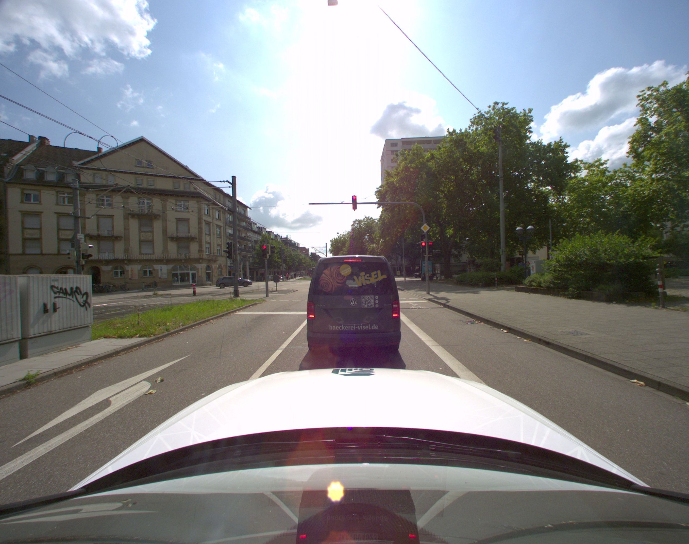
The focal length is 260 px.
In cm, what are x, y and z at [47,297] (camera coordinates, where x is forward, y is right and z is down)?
(472, -553, 50)

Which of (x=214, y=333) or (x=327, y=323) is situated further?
(x=214, y=333)

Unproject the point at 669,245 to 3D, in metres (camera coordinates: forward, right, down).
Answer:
(20.30, 25.22, -1.97)

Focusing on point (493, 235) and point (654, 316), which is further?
point (493, 235)

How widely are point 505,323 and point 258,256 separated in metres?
74.4

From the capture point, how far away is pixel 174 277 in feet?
156

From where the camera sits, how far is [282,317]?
8.76 metres

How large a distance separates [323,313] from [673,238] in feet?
99.9

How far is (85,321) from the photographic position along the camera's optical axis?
17.9 ft

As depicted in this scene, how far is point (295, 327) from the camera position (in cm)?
713

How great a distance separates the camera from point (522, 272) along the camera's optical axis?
17.4m

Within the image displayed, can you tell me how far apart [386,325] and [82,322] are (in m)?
6.30

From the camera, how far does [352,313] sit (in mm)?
4374

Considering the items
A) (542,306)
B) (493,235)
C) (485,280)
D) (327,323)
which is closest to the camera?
(327,323)

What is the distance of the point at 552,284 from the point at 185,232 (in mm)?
49678

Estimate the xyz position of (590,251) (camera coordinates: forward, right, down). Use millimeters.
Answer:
(9776, 9154, -709)

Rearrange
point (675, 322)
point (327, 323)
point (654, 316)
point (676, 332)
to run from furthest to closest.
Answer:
point (654, 316) > point (675, 322) > point (676, 332) > point (327, 323)

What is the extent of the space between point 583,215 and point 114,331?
53893mm

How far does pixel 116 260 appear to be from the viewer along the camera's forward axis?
3927 cm

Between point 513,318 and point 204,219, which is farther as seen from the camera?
point 204,219

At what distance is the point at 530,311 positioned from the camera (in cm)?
785

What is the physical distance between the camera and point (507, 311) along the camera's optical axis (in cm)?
810

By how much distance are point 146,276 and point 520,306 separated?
50.6 metres
